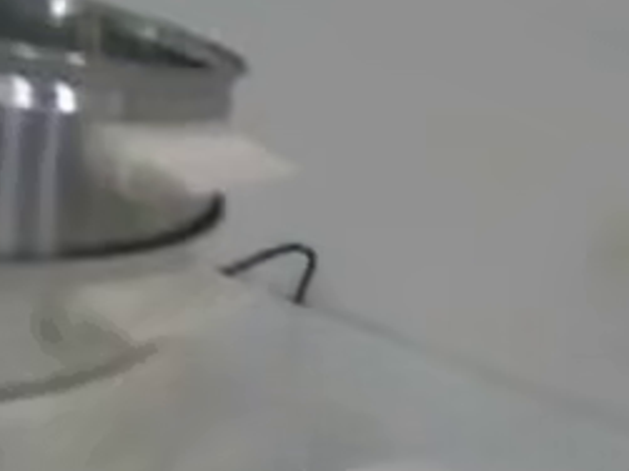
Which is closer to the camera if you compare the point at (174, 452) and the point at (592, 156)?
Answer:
the point at (174, 452)
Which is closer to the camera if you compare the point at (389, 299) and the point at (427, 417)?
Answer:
the point at (427, 417)
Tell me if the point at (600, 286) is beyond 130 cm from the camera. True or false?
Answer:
false
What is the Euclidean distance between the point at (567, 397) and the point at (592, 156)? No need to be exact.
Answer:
19 cm
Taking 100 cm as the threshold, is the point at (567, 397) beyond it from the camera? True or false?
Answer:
false
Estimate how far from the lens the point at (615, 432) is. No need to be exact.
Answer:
61 cm
